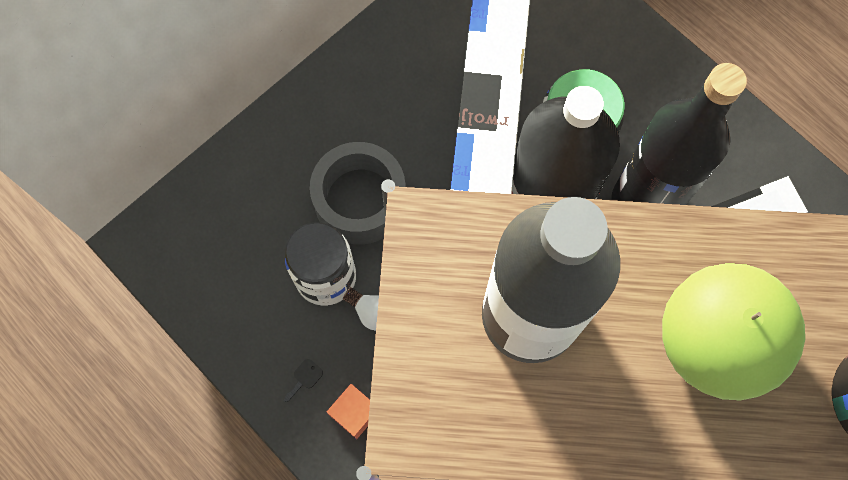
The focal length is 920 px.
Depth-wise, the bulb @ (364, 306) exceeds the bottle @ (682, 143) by 14.1 cm.
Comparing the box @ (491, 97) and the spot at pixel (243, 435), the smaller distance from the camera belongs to the box @ (491, 97).
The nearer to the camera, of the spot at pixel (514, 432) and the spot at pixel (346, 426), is the spot at pixel (514, 432).
